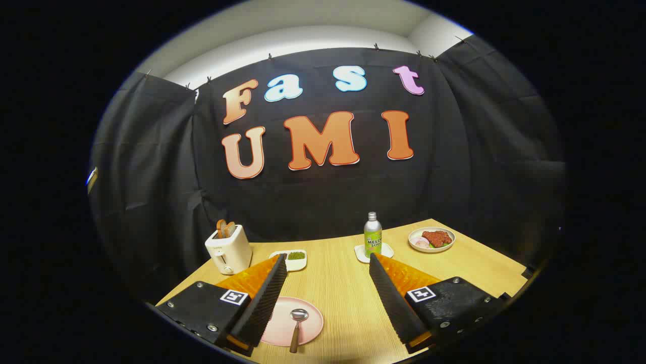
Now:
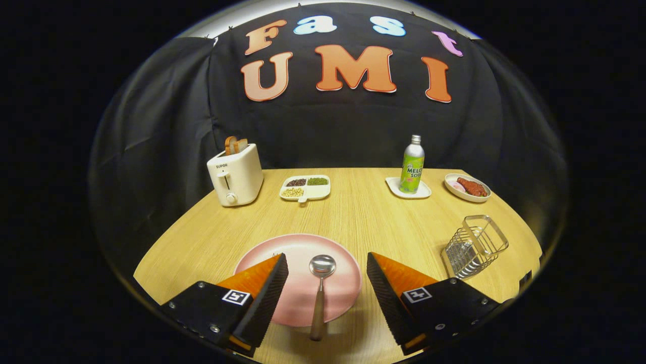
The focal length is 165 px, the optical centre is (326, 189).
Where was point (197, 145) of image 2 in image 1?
[190, 215]
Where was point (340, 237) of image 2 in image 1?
[313, 300]
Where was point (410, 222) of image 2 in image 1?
[370, 284]
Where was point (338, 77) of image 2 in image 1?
[306, 155]
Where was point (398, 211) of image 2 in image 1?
[362, 274]
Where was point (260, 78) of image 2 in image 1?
[239, 154]
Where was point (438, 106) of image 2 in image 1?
[401, 165]
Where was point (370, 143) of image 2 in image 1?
[341, 212]
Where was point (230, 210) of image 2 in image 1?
hidden
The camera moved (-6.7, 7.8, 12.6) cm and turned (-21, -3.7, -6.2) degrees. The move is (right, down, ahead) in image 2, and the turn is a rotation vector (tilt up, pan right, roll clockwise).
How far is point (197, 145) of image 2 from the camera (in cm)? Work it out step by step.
Same point in image 1: (190, 215)
Lens distortion: too large to triangulate
Depth ≈ 69.8 cm
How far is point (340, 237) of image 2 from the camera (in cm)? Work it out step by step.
Same point in image 1: (313, 300)
Lens distortion: too large to triangulate
Depth ≈ 32.7 cm
